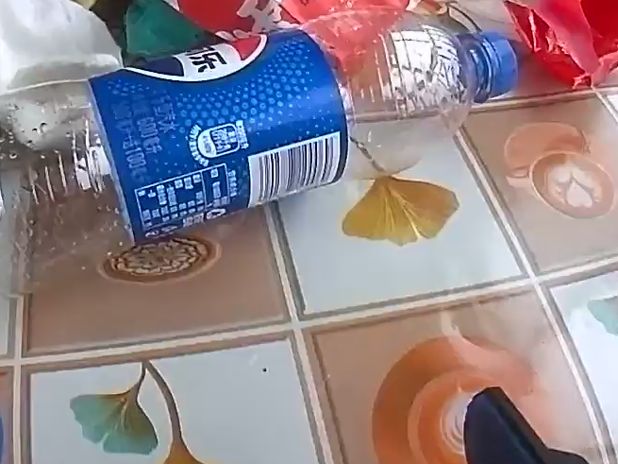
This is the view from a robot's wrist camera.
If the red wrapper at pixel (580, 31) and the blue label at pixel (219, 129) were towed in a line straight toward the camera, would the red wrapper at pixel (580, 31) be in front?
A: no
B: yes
A
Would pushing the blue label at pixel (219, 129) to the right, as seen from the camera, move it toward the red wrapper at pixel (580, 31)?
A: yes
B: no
A
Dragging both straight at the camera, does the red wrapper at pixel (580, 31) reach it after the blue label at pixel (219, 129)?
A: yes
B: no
A
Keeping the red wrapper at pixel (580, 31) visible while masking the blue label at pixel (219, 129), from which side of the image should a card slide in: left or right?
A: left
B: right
A
